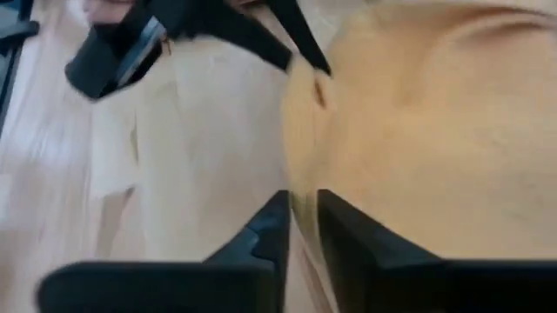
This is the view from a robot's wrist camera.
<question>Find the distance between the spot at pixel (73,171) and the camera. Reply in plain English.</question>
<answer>Estimated at 9.8 inches.</answer>
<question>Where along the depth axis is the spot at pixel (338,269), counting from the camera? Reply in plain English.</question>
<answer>Approximately 3.2 inches.</answer>
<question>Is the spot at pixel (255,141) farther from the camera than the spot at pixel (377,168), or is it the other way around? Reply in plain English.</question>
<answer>The spot at pixel (255,141) is the more distant one.</answer>
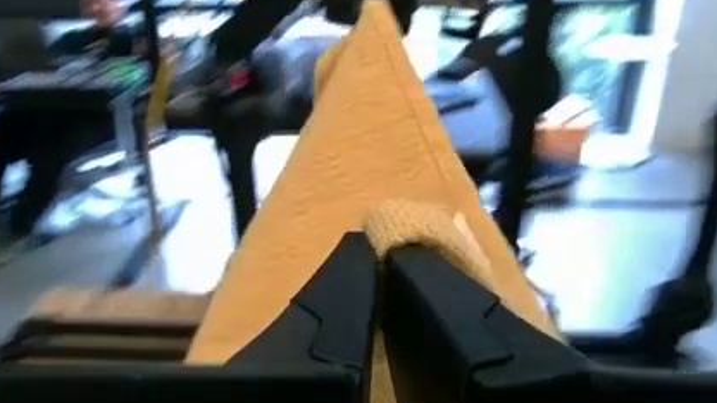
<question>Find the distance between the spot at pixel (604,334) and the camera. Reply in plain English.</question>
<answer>Estimated at 37.4 inches.</answer>
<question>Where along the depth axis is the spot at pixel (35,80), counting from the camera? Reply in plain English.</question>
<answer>Approximately 84.8 inches.</answer>
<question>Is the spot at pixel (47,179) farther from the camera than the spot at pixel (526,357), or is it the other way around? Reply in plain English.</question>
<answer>The spot at pixel (47,179) is the more distant one.</answer>
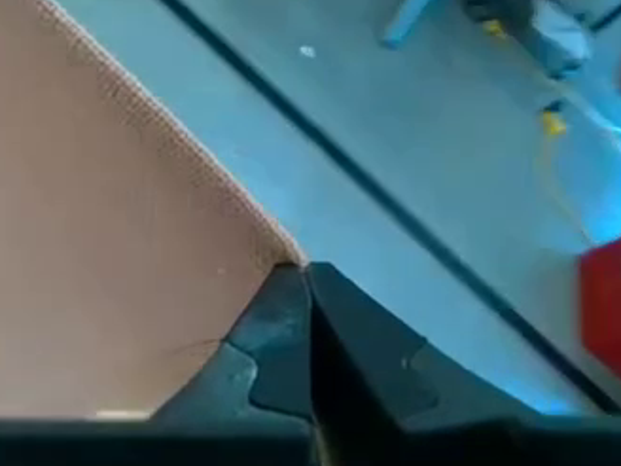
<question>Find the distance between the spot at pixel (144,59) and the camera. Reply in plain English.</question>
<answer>Estimated at 61.1 inches.</answer>
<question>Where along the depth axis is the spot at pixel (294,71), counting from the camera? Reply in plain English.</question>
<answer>Approximately 75.0 inches.</answer>
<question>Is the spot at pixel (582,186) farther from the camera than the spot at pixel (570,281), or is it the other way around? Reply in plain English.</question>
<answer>The spot at pixel (582,186) is the more distant one.</answer>
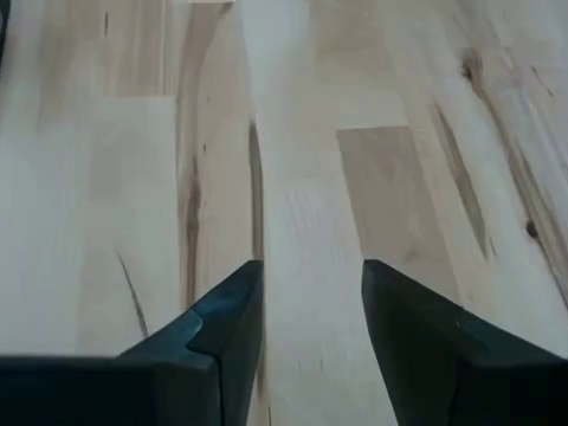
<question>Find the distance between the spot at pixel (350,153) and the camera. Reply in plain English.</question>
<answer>Estimated at 8.3 inches.</answer>
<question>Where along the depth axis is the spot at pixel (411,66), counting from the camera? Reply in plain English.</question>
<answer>Approximately 9.4 inches.</answer>
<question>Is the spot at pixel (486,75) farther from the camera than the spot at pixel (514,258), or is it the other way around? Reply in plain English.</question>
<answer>The spot at pixel (486,75) is the more distant one.</answer>
